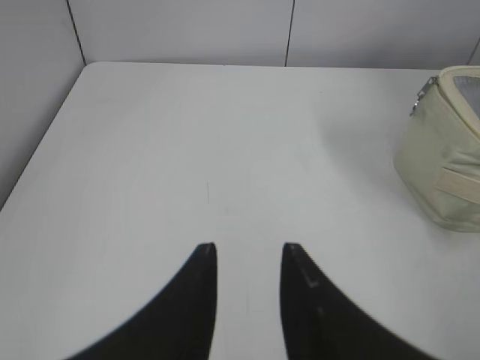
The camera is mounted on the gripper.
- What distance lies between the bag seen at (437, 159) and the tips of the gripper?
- roughly 14.0 inches
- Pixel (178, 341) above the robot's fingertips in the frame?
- no
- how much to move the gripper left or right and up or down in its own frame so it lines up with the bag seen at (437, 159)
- right by 8.2 inches, down by 2.4 inches
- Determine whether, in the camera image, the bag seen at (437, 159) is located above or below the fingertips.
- above
